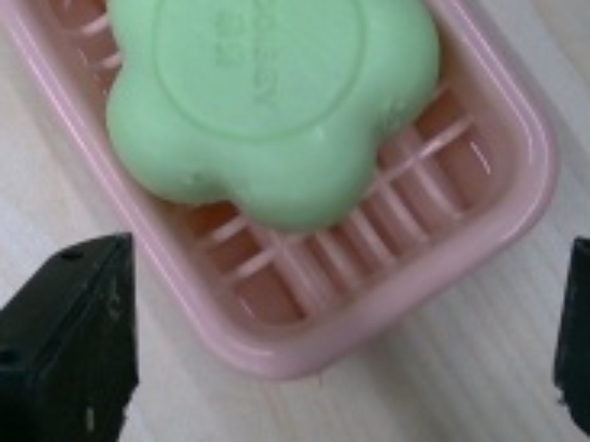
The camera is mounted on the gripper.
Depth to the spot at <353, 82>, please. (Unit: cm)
Maybe 12.5 centimeters.
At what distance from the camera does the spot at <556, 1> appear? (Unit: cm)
17.7 centimeters from the camera.
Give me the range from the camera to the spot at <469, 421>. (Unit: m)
I'd say 0.167 meters.
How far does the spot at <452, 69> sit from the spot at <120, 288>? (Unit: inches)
~3.7 inches
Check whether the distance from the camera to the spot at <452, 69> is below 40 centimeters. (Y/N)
Y
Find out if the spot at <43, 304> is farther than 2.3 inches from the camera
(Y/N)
Y
